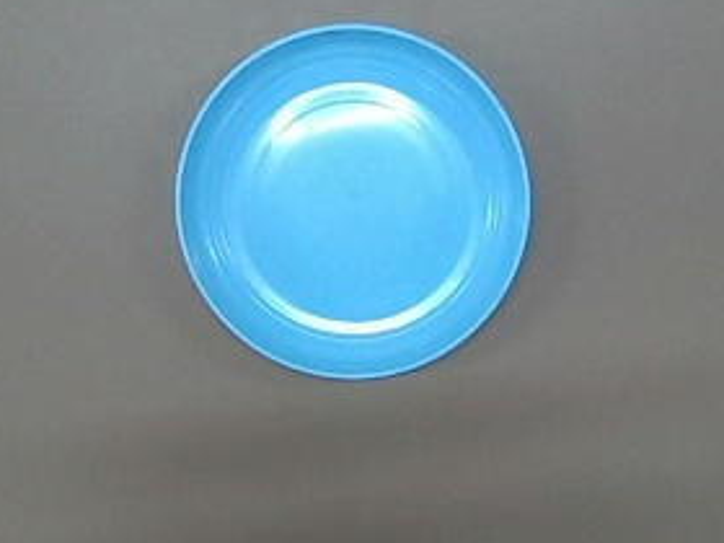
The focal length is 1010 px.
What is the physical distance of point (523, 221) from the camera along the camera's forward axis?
56.0 cm

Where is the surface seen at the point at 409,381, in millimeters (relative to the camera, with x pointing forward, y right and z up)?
(593, 28, -65)

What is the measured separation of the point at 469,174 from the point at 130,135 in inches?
7.73

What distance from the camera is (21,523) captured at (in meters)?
0.60

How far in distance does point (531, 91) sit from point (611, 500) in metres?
0.25

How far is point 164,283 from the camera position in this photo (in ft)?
1.93

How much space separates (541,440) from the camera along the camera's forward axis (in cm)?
59.7

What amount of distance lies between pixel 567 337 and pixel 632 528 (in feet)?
0.41

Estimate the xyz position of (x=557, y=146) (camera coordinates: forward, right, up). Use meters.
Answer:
(0.582, 0.113, 0.072)

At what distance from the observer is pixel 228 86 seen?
21.85 inches

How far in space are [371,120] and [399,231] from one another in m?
0.07

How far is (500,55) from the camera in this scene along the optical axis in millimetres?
577

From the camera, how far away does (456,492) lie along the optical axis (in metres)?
0.60

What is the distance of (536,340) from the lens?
1.941ft

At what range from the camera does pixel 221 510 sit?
0.60m

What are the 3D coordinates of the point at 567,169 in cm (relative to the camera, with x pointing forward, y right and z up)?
(58.3, 11.9, 5.9)

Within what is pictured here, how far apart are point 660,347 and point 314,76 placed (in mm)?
257

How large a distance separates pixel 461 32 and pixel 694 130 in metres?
0.15
